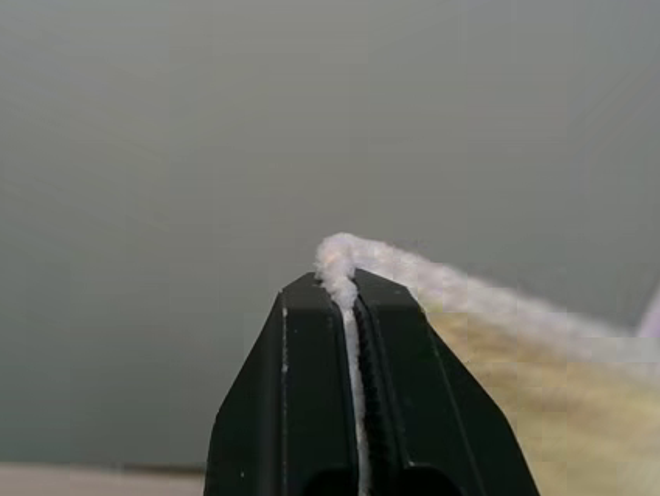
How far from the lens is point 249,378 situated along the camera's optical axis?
0.238ft

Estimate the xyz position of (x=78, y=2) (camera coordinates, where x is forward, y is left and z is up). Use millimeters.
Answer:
(478, 205, 201)

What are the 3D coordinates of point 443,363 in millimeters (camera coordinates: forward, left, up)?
(74, -13, -14)

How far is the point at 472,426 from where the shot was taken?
6.8 cm

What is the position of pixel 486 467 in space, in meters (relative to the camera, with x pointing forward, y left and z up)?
(0.065, -0.016, -0.023)

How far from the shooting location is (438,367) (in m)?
0.073

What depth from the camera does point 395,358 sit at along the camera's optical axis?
7.4cm

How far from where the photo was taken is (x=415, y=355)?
74 mm

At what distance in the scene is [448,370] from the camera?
0.074 metres

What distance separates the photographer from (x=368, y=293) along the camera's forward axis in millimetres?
88

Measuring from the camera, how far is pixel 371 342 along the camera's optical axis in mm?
77

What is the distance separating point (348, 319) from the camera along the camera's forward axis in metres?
0.084

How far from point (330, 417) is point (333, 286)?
27 millimetres
